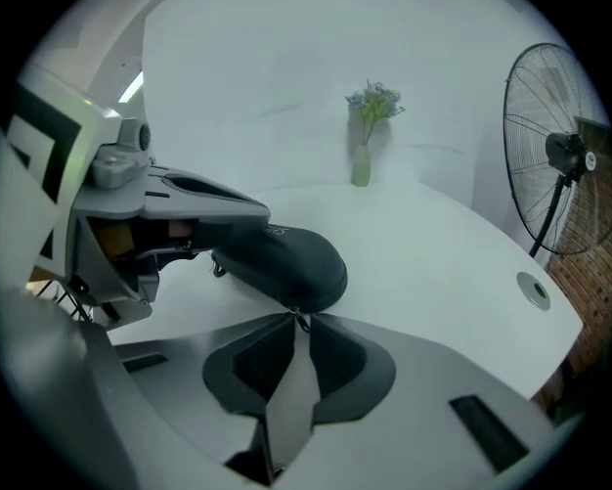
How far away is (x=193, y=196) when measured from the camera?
0.074 m

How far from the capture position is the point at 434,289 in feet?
0.405

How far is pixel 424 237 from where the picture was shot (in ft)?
0.643

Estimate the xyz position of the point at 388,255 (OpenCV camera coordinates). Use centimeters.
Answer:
(10.8, 1.4, 17.9)

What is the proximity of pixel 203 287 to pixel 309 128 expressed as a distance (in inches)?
21.02

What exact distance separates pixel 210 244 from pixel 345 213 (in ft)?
0.862

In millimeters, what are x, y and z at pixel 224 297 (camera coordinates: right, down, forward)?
(-96, 63, 156)

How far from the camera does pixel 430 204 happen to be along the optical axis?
0.287 m

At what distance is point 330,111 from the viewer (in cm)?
37.9

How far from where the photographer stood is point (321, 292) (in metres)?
0.123

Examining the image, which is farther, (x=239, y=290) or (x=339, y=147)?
(x=339, y=147)

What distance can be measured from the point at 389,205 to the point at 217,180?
0.664 metres

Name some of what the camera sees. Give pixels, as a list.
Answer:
- dark glasses case [284,259]

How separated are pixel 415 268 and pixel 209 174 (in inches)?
30.12

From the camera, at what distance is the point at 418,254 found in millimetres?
169

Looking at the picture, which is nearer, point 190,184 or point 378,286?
point 190,184

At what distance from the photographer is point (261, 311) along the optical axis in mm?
138

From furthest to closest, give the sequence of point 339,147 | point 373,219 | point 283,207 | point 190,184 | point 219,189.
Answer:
point 339,147
point 283,207
point 373,219
point 219,189
point 190,184
